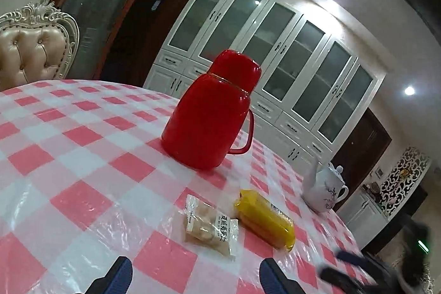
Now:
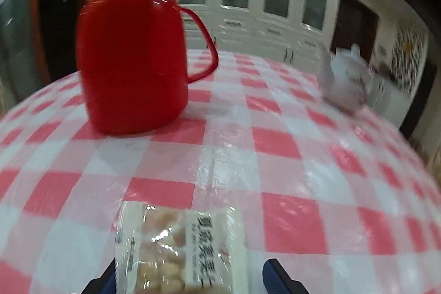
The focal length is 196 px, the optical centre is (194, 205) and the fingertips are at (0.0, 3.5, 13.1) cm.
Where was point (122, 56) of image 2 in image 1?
[209, 120]
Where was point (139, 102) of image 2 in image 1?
[202, 150]
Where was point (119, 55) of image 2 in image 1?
[208, 118]
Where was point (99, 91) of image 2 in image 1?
[182, 128]
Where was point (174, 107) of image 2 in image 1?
[215, 162]
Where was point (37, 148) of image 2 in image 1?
[116, 131]
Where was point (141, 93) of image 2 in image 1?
[206, 145]
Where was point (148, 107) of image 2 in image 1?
[204, 155]
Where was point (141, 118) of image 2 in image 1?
[197, 158]
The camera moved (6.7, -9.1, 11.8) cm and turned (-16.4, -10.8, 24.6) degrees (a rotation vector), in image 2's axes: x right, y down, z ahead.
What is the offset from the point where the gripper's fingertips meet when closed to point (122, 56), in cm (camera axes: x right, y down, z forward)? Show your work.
Same point in image 1: (209, 120)
Lens distortion: too large to triangulate
Estimated depth ≈ 13.8 cm
Right of the camera ≈ -6.9 cm
Down from the camera ≈ -14.4 cm
Offset = (right, down, depth) − fingertips = (-6.9, -14.4, 13.8) − (0.0, 3.5, 13.1) = (-6.9, -17.9, 0.7) cm
Between the fingers? no
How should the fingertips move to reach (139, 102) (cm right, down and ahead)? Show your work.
Same point in image 1: (202, 150)
Lens distortion: too large to triangulate
Estimated depth ≈ 18.0 cm
Right of the camera ≈ -5.7 cm
Down from the camera ≈ -10.9 cm
Offset = (right, down, depth) − fingertips = (-5.7, -10.9, 18.0) − (0.0, 3.5, 13.1) = (-5.7, -14.4, 4.9) cm
Between the fingers? no
